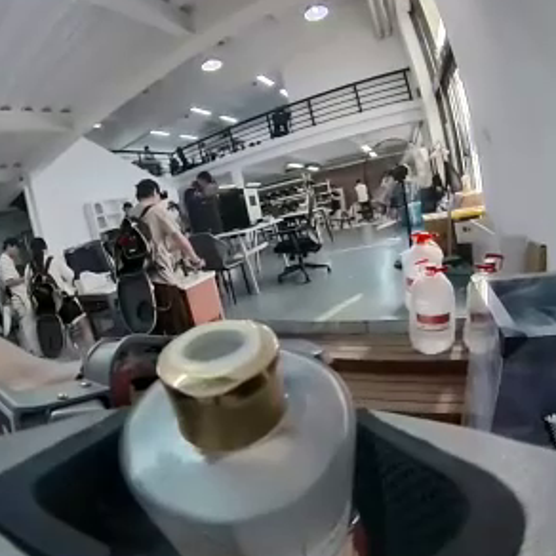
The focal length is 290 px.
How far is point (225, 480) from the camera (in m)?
0.060
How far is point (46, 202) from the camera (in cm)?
405.9
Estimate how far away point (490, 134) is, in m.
1.723
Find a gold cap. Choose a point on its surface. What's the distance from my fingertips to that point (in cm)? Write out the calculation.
Where the fingertips would meet: at (225, 407), depth ≈ 10.7 cm
Gold cap: at (219, 372), depth ≈ 6.3 cm
Forward = object depth - fingertip depth = 6.3 - 10.7 = -4.4 cm
Right of the fingertips ≈ 0.2 cm
Down from the fingertips ≈ -3.0 cm
Straight-line distance = sqrt(forward^2 + right^2 + down^2) = sqrt((-4.4)^2 + 0.2^2 + (-3.0)^2) = 5.3 cm
